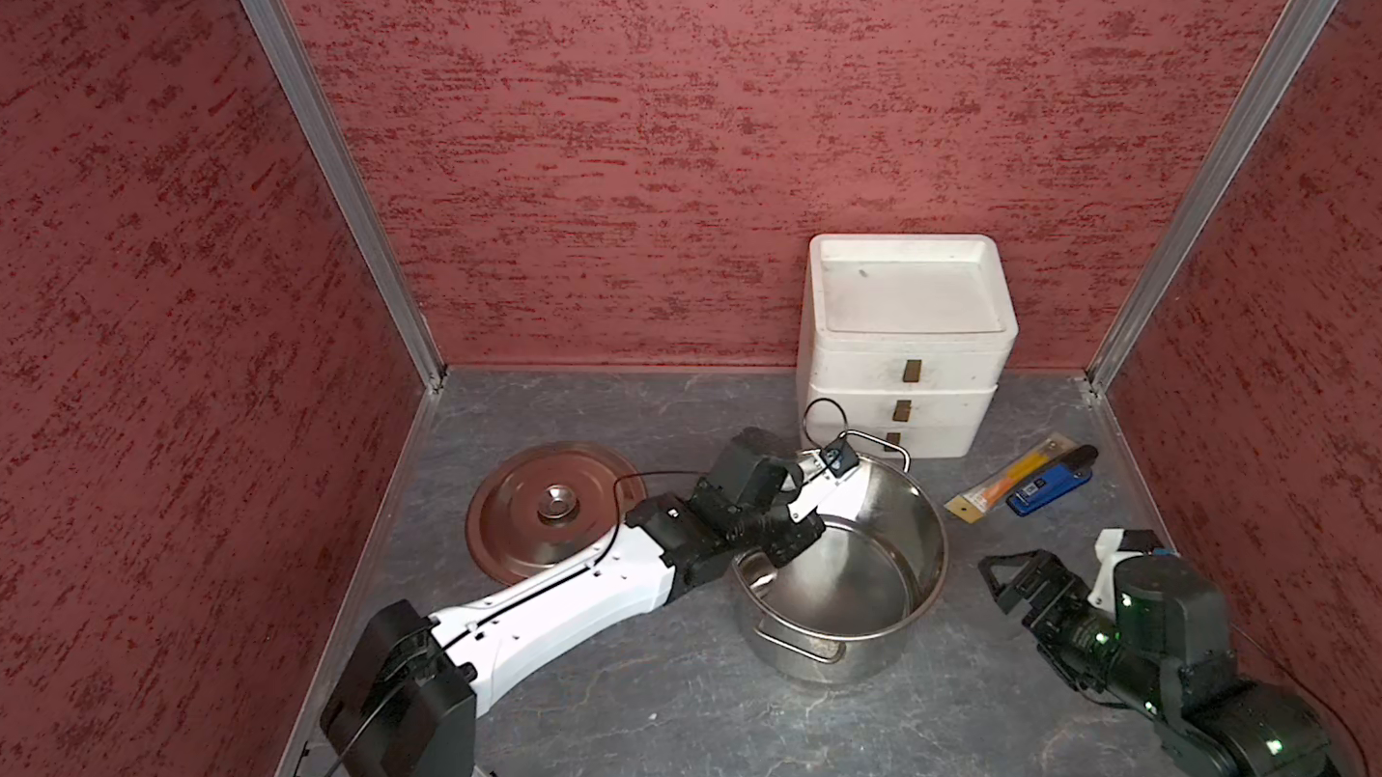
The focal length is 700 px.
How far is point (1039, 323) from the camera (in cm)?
119.9
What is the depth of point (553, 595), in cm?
50.2
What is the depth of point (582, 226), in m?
1.045
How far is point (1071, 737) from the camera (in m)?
0.848
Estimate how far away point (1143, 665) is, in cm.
53.5
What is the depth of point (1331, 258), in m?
0.794
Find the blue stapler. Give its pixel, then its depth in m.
(1075, 467), 1.062 m
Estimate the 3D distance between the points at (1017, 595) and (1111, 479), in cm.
58.9
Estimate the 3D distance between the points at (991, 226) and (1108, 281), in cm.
24.5
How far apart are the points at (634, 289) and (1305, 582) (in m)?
0.984
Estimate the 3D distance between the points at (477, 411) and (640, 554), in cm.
72.9
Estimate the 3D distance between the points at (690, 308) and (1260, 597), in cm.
90.7
